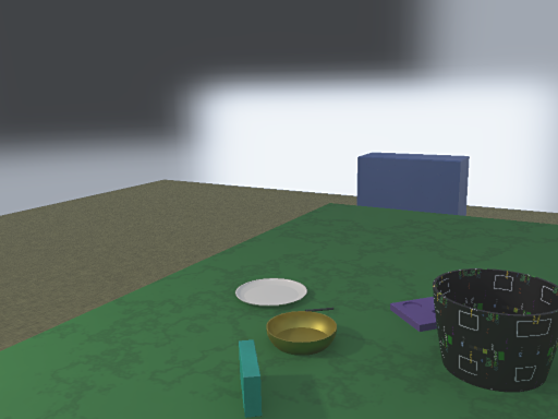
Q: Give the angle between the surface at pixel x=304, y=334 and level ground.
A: Roughly 0°.
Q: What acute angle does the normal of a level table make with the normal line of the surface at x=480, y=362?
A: Roughly 80°.
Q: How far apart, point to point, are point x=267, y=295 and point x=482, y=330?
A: Roughly 16.9 inches.
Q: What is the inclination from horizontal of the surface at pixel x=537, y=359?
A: Roughly 80°.
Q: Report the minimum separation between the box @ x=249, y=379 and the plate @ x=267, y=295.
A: Roughly 8.3 inches.
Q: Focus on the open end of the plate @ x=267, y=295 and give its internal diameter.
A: Roughly 5.1 inches.
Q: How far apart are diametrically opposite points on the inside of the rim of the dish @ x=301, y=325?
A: Roughly 4.0 inches.
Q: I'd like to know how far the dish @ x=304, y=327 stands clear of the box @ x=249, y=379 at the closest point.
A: Roughly 2.4 inches.
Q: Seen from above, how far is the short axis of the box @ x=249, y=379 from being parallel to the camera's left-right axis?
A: Roughly 7°.
